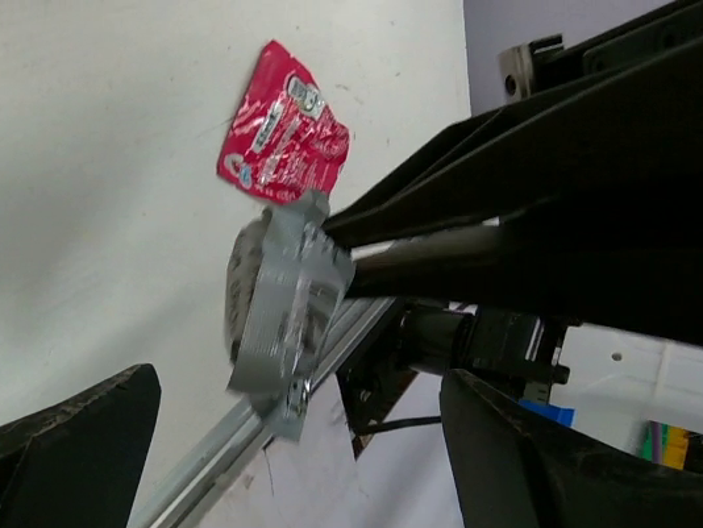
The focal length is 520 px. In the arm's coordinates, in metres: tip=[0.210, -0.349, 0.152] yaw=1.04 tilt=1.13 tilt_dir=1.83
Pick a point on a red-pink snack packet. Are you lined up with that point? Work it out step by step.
Red-pink snack packet: at (286, 148)
Spot straight below the gripper: (51, 327)
Offset right in the picture ≈ 0.144 m
Offset up in the picture ≈ 0.089 m
Picture right, in the arm's axes = (cos(yaw), sin(yaw)) = (cos(1.04), sin(1.04)) = (0.506, 0.862)
Picture up, in the arm's axes = (-sin(yaw), cos(yaw)) = (-0.862, 0.506)
Move = offset right × picture right + offset up × picture up = 0.144 × (0.506, 0.862) + 0.089 × (-0.862, 0.506) = (-0.004, 0.169) m
Target = tip + move = (0.210, -0.349) + (-0.004, 0.169) = (0.206, -0.180) m
Length of the move = √((-0.004)² + 0.169²) = 0.169 m
Lined up (within 0.02 m)? 0.169 ≥ 0.02, so no
